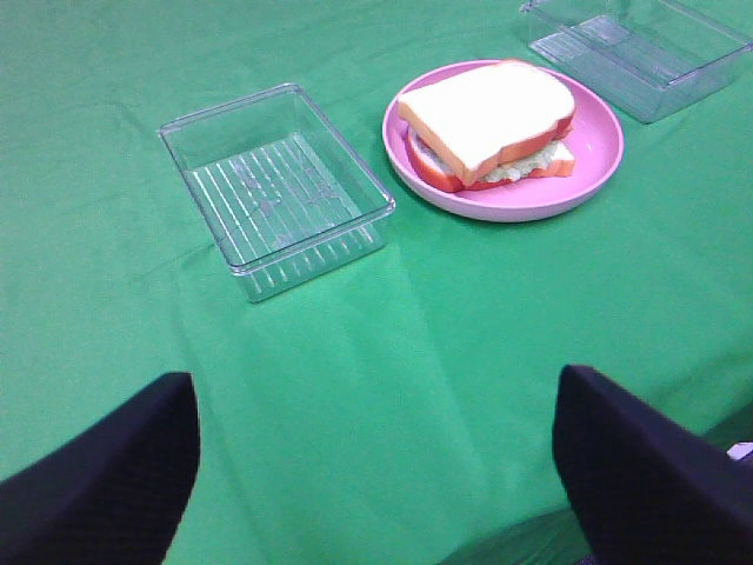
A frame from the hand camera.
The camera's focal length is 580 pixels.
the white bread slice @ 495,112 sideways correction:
111 mm right
